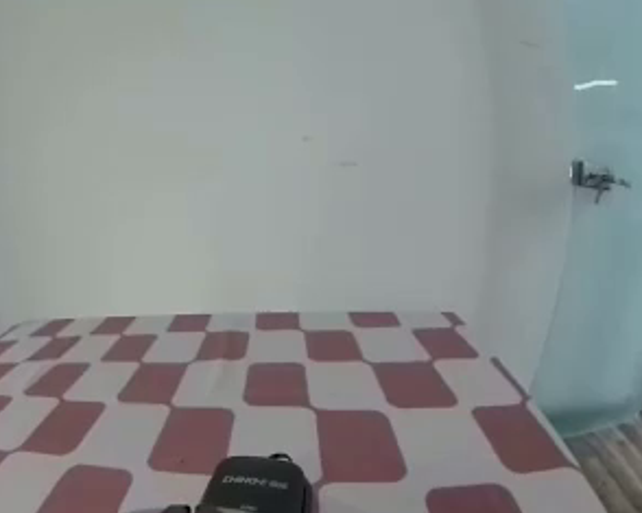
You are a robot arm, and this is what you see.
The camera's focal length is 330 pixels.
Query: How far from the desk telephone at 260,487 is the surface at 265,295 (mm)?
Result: about 953 millimetres
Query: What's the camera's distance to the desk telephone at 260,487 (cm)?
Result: about 13.3 centimetres
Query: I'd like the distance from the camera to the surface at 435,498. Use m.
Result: about 0.198 metres
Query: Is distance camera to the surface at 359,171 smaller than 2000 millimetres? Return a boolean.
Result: true
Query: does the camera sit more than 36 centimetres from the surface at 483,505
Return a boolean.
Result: false
